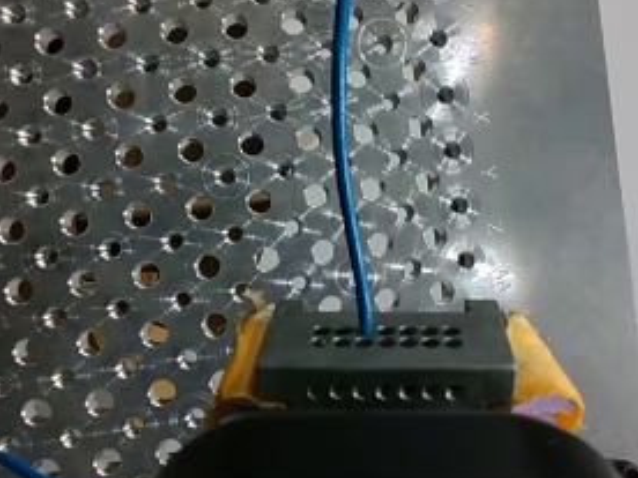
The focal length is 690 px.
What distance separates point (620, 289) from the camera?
250mm
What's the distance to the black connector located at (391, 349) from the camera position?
107mm
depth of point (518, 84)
248mm
